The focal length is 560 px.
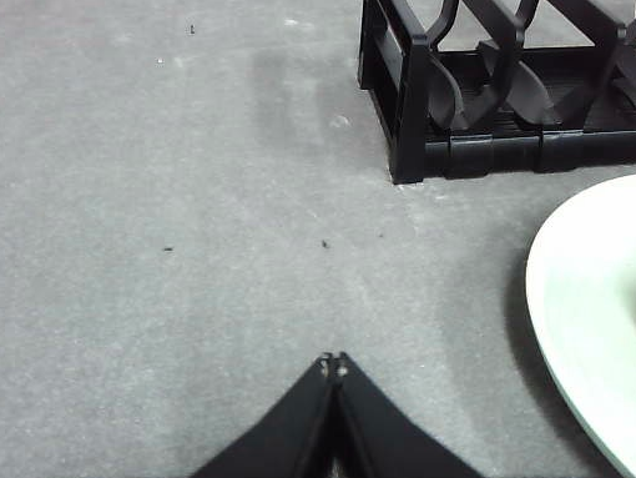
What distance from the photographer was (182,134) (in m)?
0.339

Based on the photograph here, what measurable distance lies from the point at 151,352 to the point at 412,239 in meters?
0.131

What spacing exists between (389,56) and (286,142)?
77 millimetres

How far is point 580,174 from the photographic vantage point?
1.037ft

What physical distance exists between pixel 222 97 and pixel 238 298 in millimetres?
174

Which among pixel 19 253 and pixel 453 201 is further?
pixel 453 201

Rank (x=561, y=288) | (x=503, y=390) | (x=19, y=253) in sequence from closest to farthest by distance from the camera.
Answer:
(x=503, y=390), (x=561, y=288), (x=19, y=253)

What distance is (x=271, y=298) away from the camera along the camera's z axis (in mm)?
245

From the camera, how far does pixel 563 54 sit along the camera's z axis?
1.264 feet

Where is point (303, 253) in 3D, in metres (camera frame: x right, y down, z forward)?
(-0.007, 0.007, 0.266)

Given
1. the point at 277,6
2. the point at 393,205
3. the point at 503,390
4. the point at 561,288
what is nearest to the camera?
the point at 503,390

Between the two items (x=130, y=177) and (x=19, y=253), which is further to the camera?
(x=130, y=177)

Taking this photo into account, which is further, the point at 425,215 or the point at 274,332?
the point at 425,215

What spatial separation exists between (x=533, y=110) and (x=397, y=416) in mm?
270

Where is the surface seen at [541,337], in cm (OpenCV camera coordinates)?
(7.9, 3.5, 19.8)

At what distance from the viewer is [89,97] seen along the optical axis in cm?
36.6

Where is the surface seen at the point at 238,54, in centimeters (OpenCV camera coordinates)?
(-5.7, -13.3, 41.6)

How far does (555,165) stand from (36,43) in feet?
1.201

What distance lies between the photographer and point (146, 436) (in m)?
0.198

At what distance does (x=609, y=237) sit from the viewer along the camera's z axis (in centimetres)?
26.1

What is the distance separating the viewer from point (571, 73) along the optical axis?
38.7cm

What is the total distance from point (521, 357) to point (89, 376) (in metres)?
0.168

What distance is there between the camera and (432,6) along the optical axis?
1.622ft
